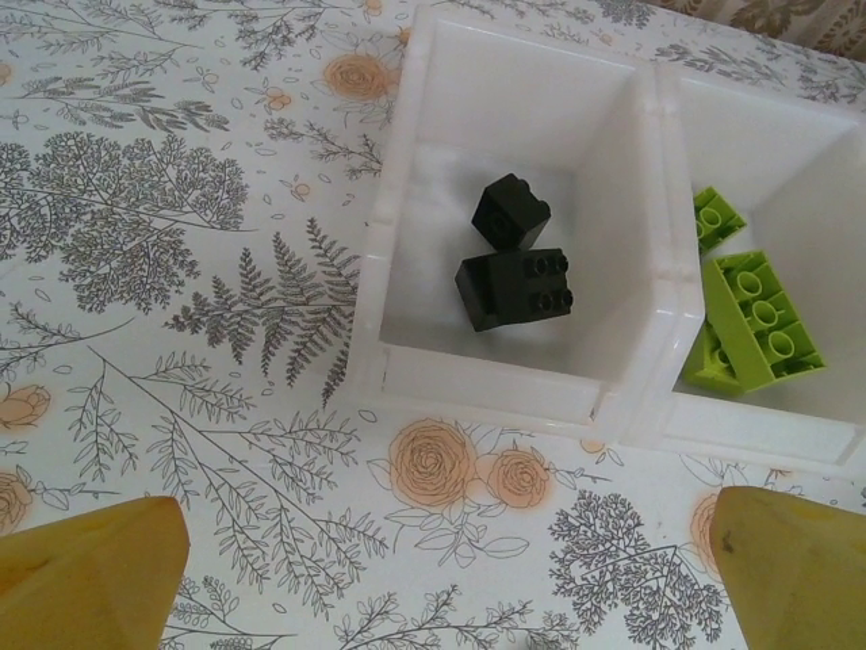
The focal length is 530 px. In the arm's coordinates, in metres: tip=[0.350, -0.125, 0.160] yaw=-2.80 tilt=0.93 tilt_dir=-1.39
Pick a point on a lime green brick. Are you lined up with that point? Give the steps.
Lime green brick: pixel (753, 317)
Going straight down, the gripper lands at: (375, 559)
Offset right in the image: about 0.167 m
Offset up in the image: about 0.099 m
Image right, in the arm's axes = (cos(yaw), sin(yaw)) = (cos(-2.80), sin(-2.80)) = (-0.942, -0.335)
Image up, in the arm's axes = (-sin(yaw), cos(yaw)) = (0.335, -0.942)
Move = offset right * image right + offset up * image up = 0.167 * (-0.942, -0.335) + 0.099 * (0.335, -0.942) = (-0.124, -0.149) m
Target = tip + move = (0.350, -0.125) + (-0.124, -0.149) = (0.226, -0.274) m
Distance to move = sqrt((-0.124)^2 + (-0.149)^2) = 0.194 m
Lined up (within 0.02 m)? 0.194 >= 0.02, so no
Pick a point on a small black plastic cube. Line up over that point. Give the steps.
Small black plastic cube: pixel (509, 217)
Going straight down, the gripper lands at: (375, 559)
Offset right in the image: about 0.057 m
Offset up in the image: about 0.154 m
Image right, in the arm's axes = (cos(yaw), sin(yaw)) = (cos(-2.80), sin(-2.80)) = (-0.942, -0.335)
Image up, in the arm's axes = (-sin(yaw), cos(yaw)) = (0.335, -0.942)
Move = offset right * image right + offset up * image up = 0.057 * (-0.942, -0.335) + 0.154 * (0.335, -0.942) = (-0.002, -0.164) m
Target = tip + move = (0.350, -0.125) + (-0.002, -0.164) = (0.348, -0.289) m
Distance to move = sqrt((-0.002)^2 + (-0.164)^2) = 0.164 m
Lined up already (within 0.02 m)? 0.164 >= 0.02, so no
